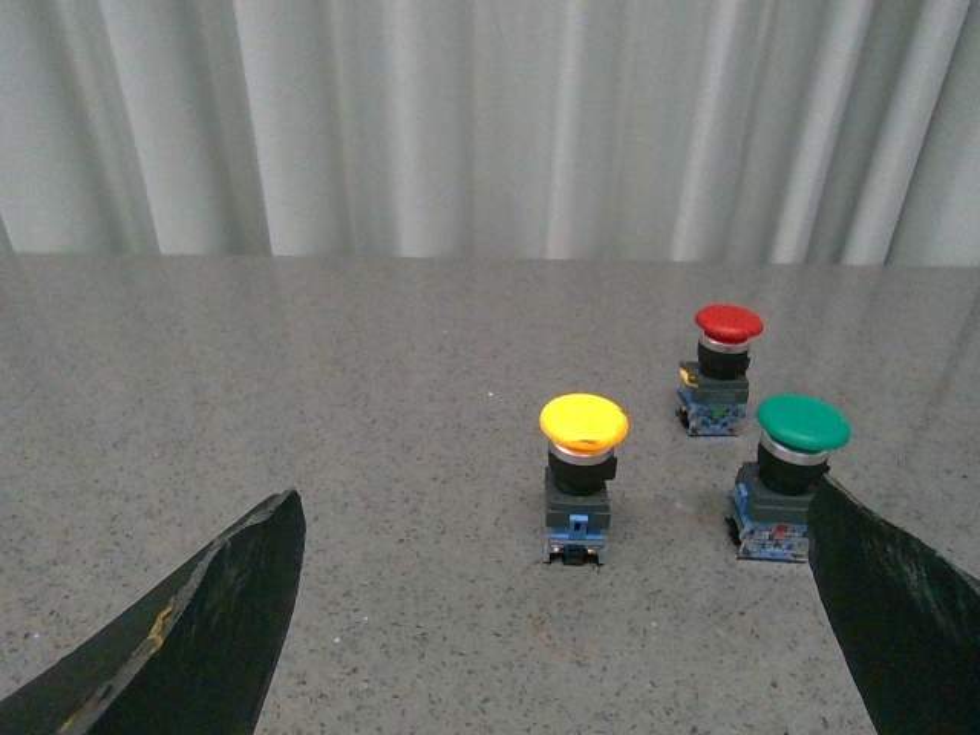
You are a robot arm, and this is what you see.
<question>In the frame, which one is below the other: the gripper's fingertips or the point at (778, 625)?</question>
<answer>The point at (778, 625)</answer>
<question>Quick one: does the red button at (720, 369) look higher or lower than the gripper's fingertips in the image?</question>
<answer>Higher</answer>
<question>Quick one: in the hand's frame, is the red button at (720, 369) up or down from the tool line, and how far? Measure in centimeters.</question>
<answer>Down by 11.1 centimeters</answer>
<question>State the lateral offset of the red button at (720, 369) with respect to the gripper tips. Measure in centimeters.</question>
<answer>Right by 12.8 centimeters</answer>
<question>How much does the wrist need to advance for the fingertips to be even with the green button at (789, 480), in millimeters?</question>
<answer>135 millimeters</answer>
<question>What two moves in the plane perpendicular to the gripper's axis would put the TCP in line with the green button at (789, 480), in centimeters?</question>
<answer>Right by 12.5 centimeters, down by 11.1 centimeters</answer>
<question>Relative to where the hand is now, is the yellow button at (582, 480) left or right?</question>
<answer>Right</answer>
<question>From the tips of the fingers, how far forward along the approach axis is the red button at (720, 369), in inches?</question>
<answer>9.4 inches</answer>
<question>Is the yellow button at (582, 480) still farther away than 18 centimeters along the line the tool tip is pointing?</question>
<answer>No</answer>
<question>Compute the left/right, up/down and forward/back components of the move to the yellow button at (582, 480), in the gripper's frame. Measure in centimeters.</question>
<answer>Right by 3.1 centimeters, down by 10.8 centimeters, forward by 13.2 centimeters</answer>
